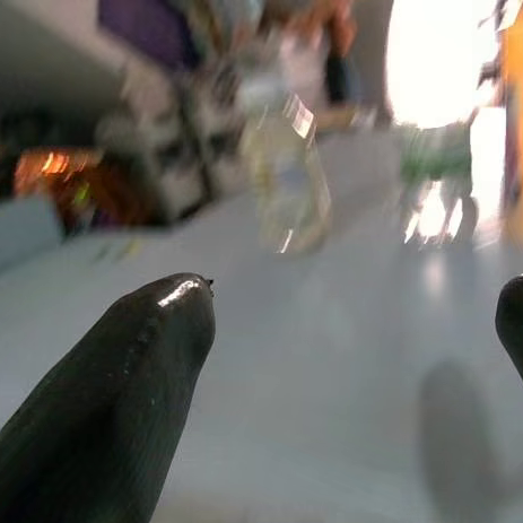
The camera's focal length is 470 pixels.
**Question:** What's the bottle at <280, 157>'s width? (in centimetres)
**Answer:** 6 centimetres

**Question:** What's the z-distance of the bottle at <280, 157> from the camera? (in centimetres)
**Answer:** 35 centimetres

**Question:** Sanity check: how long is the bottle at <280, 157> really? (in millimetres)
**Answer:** 119 millimetres

